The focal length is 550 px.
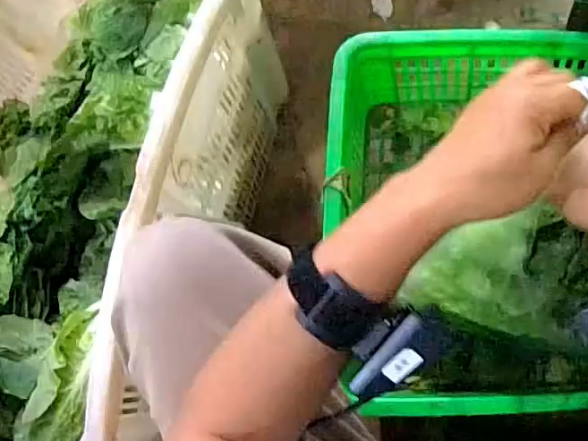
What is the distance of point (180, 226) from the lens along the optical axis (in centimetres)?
41.4

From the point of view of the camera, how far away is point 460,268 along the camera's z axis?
1.505 feet

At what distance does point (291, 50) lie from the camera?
92.5 centimetres

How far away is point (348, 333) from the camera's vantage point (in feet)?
1.012

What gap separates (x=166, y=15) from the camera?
667 millimetres

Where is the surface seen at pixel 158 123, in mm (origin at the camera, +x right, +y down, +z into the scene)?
(-130, -87, 493)

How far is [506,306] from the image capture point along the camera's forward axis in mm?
421

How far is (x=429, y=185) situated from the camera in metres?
0.282

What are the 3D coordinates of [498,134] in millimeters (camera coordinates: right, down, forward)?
(104, -45, 268)

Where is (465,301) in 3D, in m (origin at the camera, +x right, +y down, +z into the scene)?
(0.149, 0.072, 0.462)

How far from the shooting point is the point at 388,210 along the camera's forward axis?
29.1 cm

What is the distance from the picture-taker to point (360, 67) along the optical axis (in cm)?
61.5
